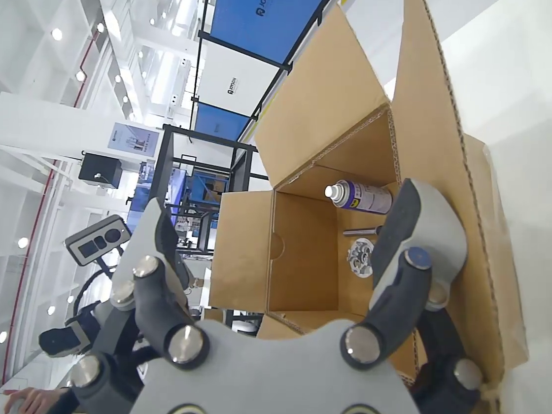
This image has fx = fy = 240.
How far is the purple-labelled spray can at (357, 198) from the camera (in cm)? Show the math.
Physical span ≈ 4.2 cm
Edge pixels: (356, 210), (360, 183)
Apparent span = √((360 - 356)² + (210 - 183)²) = 27 px
Depth = focal length × physical span / apparent span = 240 × 4.2 / 27 = 37.3 cm
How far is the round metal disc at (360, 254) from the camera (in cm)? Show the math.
Physical span ≈ 5.7 cm
Edge pixels: (359, 277), (361, 237)
Apparent span = √((361 - 359)² + (277 - 237)²) = 40 px
Depth = focal length × physical span / apparent span = 240 × 5.7 / 40 = 34.2 cm
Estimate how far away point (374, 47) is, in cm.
159.9
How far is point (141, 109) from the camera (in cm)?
506.8
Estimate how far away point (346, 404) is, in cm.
4.8
